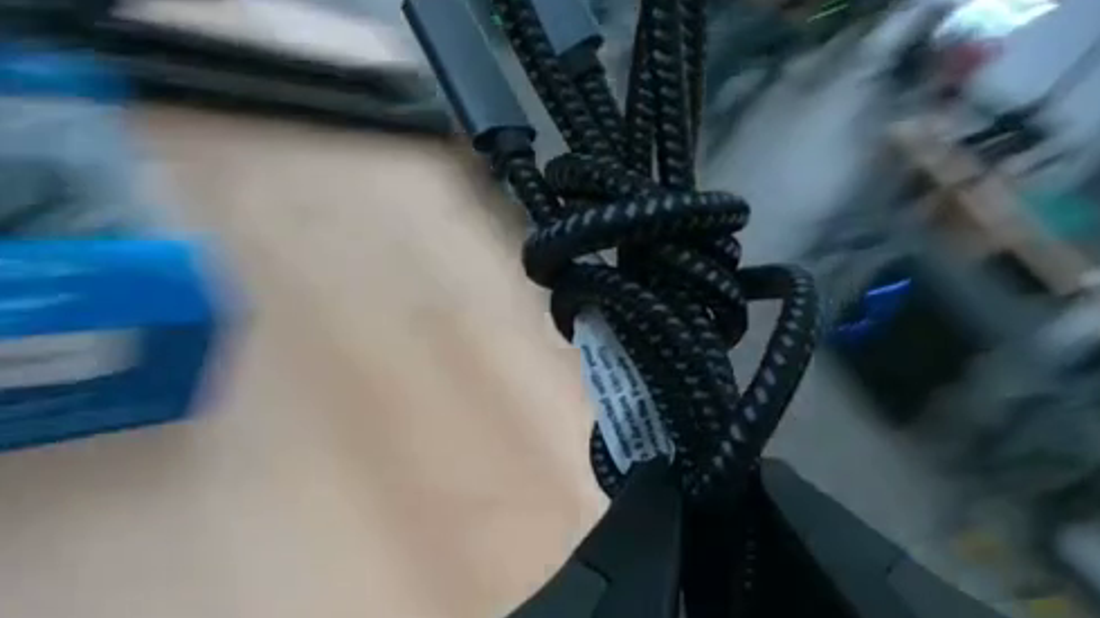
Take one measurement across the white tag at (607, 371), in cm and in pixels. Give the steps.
Real size ≈ 2.7 cm
Endpoints: (582, 312), (645, 459)
Size in the image = √((645 − 582)² + (459 − 312)²) = 160 px
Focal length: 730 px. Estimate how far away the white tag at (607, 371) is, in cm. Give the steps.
Distance = focal length × real size / size in the image = 730 × 2.7 / 160 = 12.3 cm
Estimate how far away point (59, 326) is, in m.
0.26
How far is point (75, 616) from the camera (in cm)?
26.2
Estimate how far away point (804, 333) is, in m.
0.11
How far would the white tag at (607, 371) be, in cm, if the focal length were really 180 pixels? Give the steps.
Distance = focal length × real size / size in the image = 180 × 2.7 / 160 = 3.0 cm
